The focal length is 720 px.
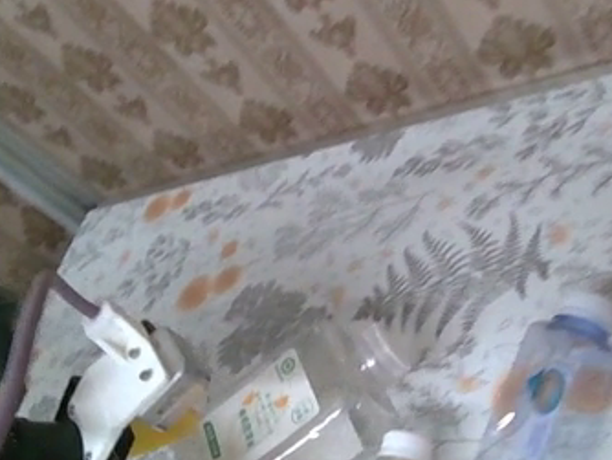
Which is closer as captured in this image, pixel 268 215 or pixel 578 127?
pixel 578 127

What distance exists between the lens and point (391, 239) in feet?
1.913

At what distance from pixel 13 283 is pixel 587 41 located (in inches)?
28.79

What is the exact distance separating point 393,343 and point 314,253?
0.455 feet

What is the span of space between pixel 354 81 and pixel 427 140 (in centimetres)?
10.3

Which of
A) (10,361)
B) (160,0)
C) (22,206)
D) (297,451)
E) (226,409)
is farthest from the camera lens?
(22,206)

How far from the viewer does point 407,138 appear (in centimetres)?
64.8

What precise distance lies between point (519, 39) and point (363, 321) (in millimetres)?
269

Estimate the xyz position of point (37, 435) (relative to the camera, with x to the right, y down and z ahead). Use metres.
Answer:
(-0.141, 0.108, 0.388)

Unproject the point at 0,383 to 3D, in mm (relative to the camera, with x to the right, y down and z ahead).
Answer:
(-145, 73, 350)

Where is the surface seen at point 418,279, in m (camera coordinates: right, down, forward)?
(0.086, 0.037, 0.541)

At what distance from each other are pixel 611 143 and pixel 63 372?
22.77 inches

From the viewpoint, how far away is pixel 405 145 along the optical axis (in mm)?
642

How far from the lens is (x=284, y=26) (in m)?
0.650

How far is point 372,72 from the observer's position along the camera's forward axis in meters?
0.665

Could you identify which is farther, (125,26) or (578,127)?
(125,26)

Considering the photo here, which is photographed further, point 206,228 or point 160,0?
point 206,228

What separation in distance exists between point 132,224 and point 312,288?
13.10 inches

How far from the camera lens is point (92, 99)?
32.29 inches

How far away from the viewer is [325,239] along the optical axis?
24.94 inches

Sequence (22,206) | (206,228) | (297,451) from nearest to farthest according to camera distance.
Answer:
(297,451)
(206,228)
(22,206)

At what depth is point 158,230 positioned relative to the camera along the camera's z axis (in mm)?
815

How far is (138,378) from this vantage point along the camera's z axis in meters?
0.386
